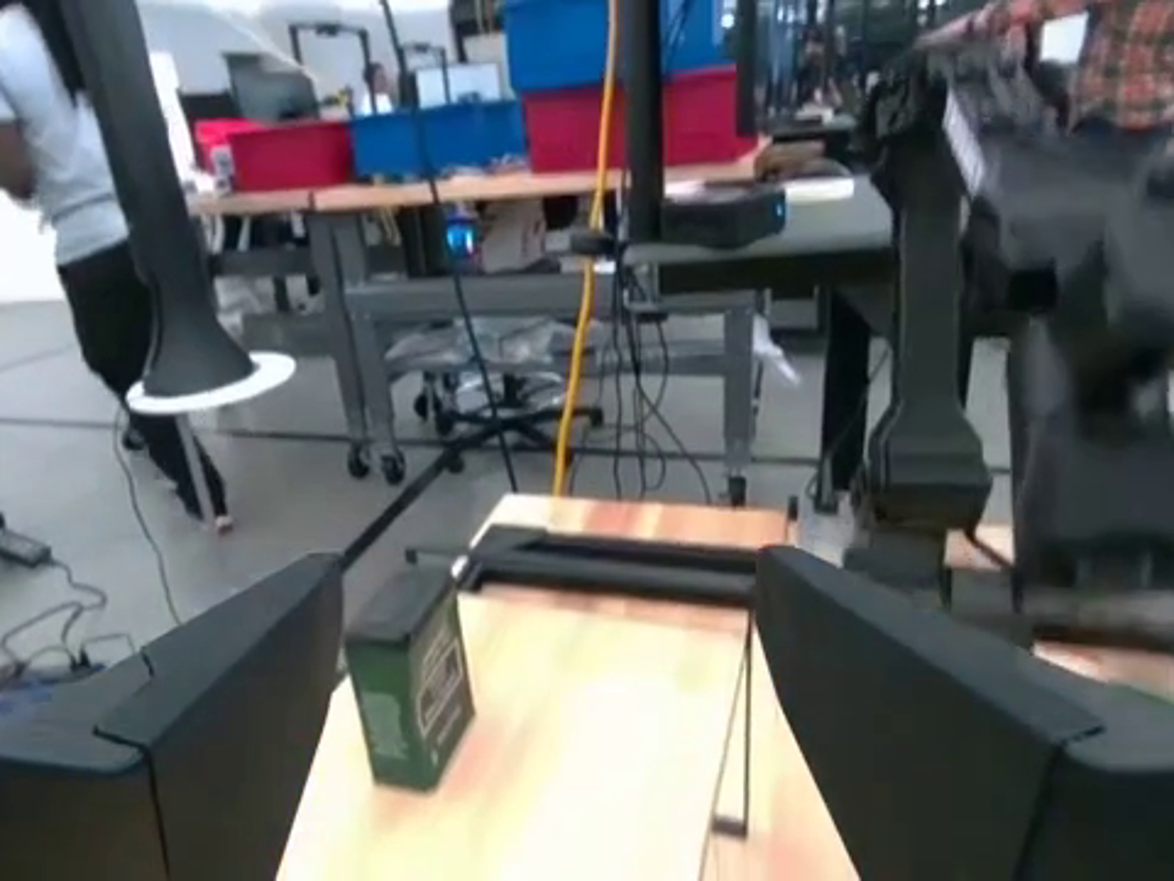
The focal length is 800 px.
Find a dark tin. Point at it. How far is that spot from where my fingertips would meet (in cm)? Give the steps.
Where the fingertips would meet: pixel (562, 587), depth ≈ 11.0 cm
Dark tin: pixel (412, 686), depth ≈ 32.3 cm
Forward = object depth - fingertip depth = 32.3 - 11.0 = 21.3 cm
Right of the fingertips ≈ -4.1 cm
Down from the fingertips ≈ 7.8 cm
Distance = √(forward² + right² + down²) = √(21.3² + (-4.1)² + 7.8²) = 23.1 cm
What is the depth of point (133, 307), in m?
1.989
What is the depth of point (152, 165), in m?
1.686
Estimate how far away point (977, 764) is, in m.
0.065
